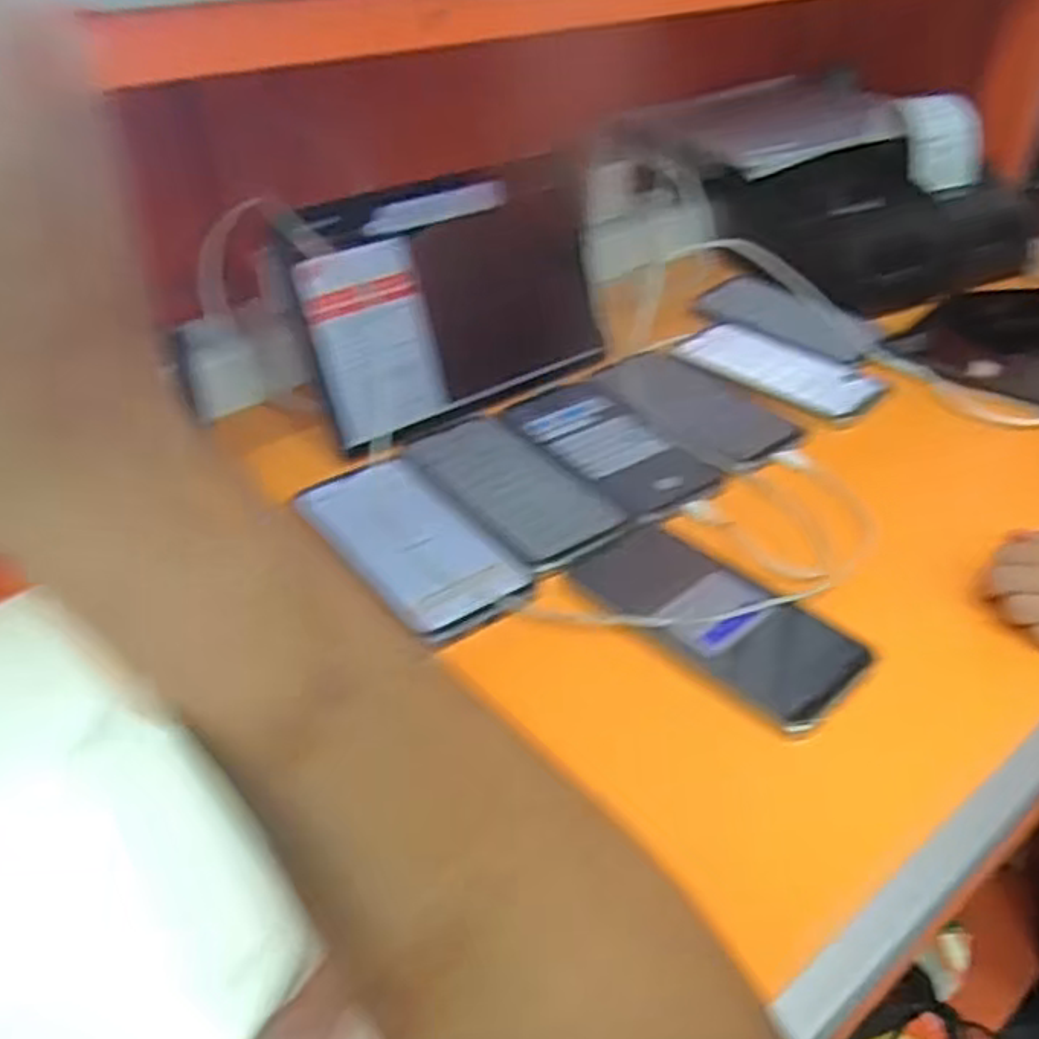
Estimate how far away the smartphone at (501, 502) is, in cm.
63.1
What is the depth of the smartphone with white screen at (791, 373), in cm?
76.9
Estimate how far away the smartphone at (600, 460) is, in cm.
67.2
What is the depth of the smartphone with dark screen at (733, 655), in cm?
53.1
